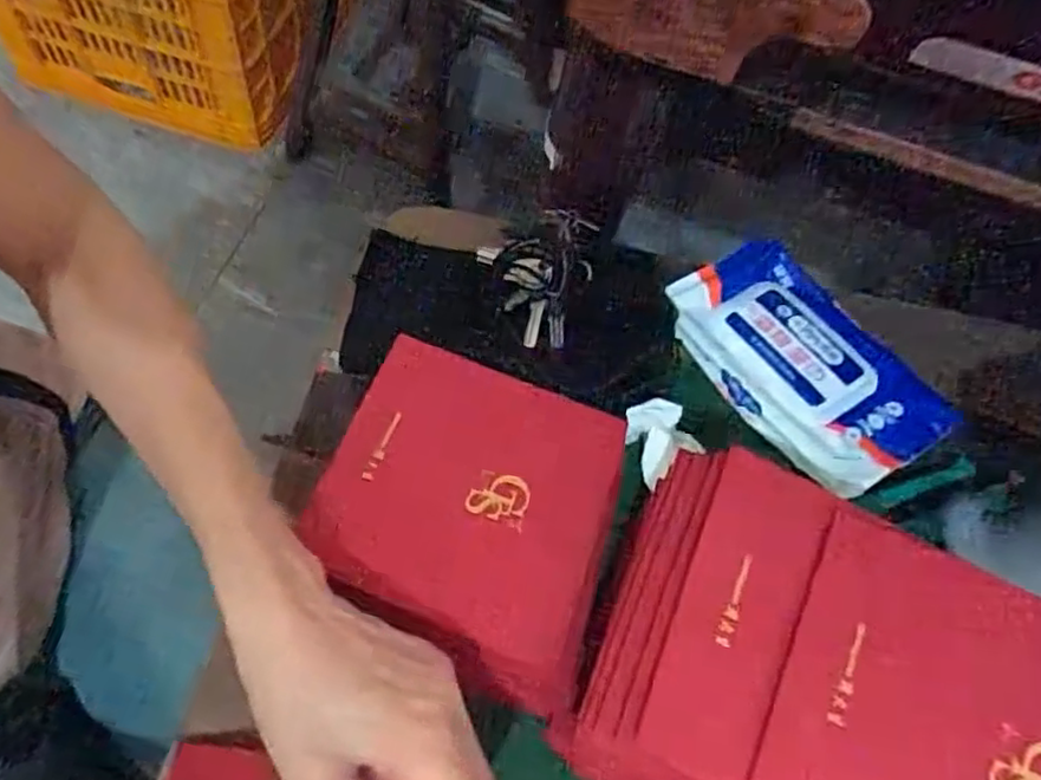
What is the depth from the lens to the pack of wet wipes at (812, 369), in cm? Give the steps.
Edge pixels: (696, 270), (904, 467)
Physical span across the line of sight: about 17.5 cm
Apparent span = sqrt((904 - 696)^2 + (467 - 270)^2) = 286 px
Focal length: about 750 px
Depth = focal length * physical span / apparent span = 750 * 17.5 / 286 = 45.9 cm
